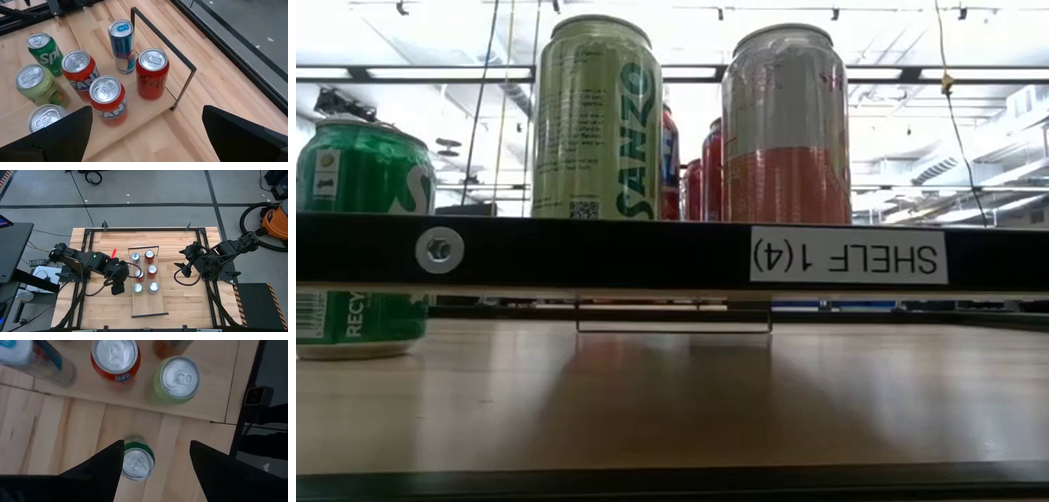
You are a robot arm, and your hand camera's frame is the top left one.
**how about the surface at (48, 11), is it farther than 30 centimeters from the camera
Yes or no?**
yes

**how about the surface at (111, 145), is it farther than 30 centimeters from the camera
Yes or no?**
yes

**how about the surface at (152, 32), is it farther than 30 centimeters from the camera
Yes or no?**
yes

